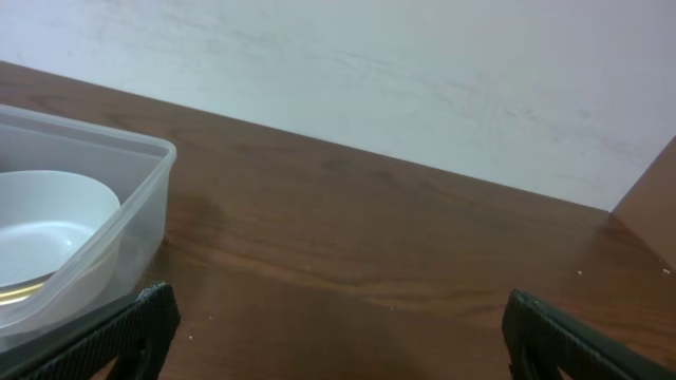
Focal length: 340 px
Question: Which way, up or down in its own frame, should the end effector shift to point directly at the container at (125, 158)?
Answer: down

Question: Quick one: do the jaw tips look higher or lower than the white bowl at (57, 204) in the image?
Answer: lower

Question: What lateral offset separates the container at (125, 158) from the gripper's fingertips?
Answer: left: 17.5 centimeters

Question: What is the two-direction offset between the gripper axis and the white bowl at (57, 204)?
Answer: left: 22.0 centimeters and down: 5.1 centimeters

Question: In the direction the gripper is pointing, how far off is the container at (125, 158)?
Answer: 19.3 centimeters

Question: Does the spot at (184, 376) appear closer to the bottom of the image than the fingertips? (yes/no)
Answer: yes

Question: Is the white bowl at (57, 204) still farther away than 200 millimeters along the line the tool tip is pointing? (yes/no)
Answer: no

